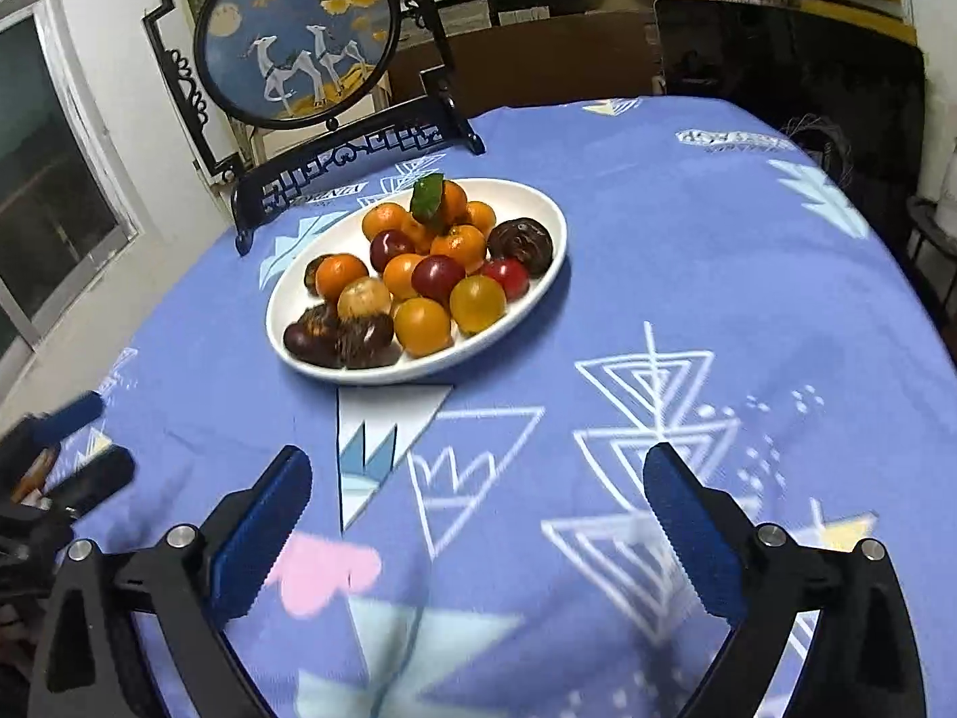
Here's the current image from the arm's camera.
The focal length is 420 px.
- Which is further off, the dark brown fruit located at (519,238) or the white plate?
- the white plate
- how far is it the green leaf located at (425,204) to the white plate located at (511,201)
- approximately 10 cm
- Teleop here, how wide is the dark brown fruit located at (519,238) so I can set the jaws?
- approximately 3 cm
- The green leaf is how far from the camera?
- approximately 31 cm
